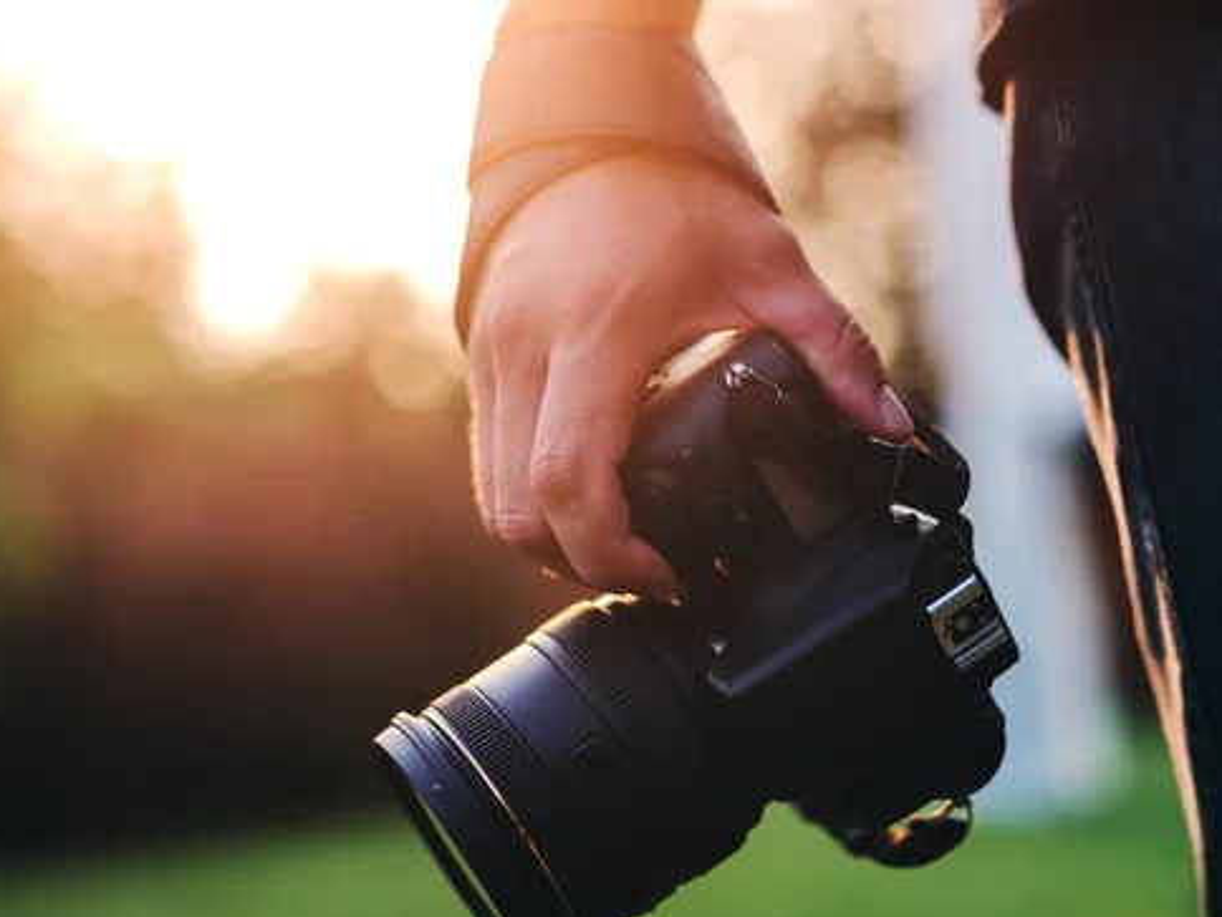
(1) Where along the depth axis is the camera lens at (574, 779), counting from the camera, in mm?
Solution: The camera lens at (574, 779) sits about 781 millimetres away.
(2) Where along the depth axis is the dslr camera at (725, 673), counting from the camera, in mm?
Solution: The dslr camera at (725, 673) sits about 771 millimetres away.
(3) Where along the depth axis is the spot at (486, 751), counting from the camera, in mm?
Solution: The spot at (486, 751) sits about 781 millimetres away.
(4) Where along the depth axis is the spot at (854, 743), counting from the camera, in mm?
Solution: The spot at (854, 743) sits about 766 millimetres away.
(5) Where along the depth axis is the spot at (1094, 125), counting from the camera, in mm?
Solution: The spot at (1094, 125) sits about 660 millimetres away.
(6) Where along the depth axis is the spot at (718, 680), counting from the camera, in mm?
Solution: The spot at (718, 680) sits about 771 millimetres away.
